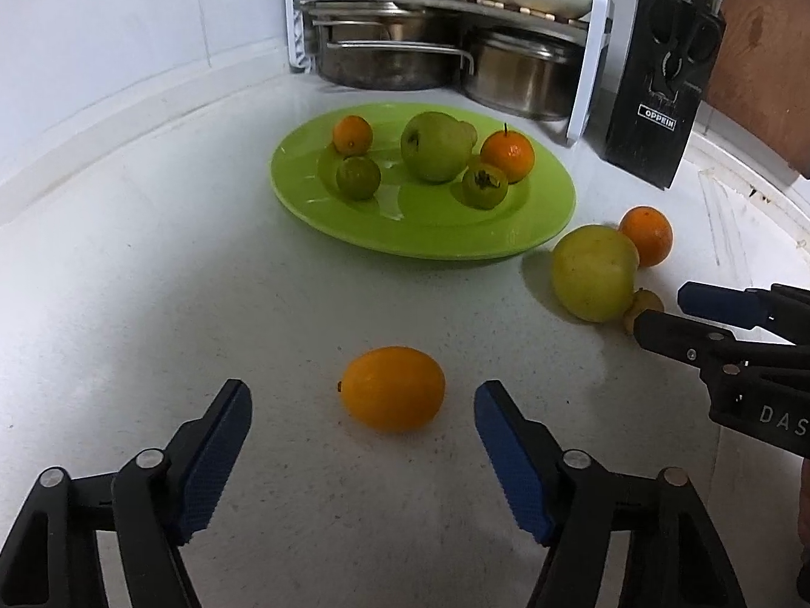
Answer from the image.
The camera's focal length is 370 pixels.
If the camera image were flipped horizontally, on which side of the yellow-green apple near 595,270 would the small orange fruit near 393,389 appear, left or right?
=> Right
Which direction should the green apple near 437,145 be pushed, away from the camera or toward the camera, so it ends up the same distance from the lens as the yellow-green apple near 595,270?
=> Toward the camera
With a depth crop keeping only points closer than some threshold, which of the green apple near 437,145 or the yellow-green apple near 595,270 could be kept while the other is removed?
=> The yellow-green apple
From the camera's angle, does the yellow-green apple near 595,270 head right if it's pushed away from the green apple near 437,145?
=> Yes
